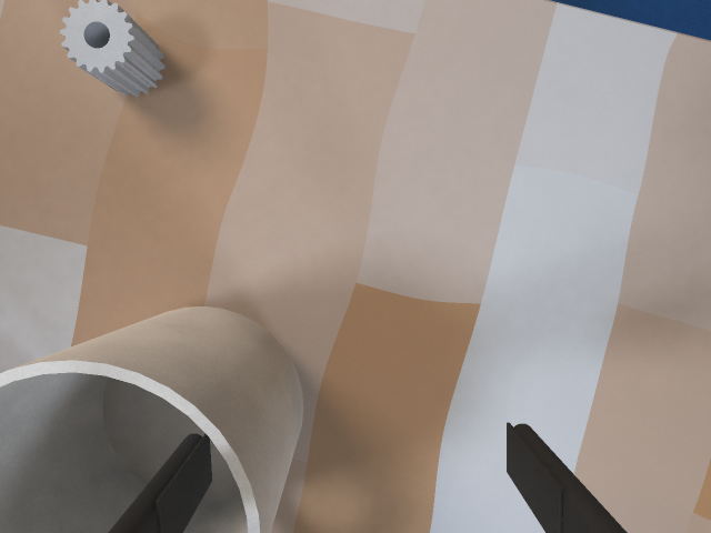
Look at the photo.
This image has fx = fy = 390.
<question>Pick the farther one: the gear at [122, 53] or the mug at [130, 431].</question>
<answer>the mug</answer>
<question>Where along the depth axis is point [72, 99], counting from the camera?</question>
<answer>16.8 cm</answer>
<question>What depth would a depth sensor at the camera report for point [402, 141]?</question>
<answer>17.0 cm</answer>
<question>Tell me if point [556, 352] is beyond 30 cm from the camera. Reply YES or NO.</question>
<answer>NO</answer>
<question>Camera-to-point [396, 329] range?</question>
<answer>17.5 cm</answer>
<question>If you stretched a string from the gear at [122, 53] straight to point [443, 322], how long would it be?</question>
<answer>16.5 cm</answer>
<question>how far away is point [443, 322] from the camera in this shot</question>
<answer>17.4 cm</answer>
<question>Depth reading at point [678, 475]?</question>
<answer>17.9 cm</answer>
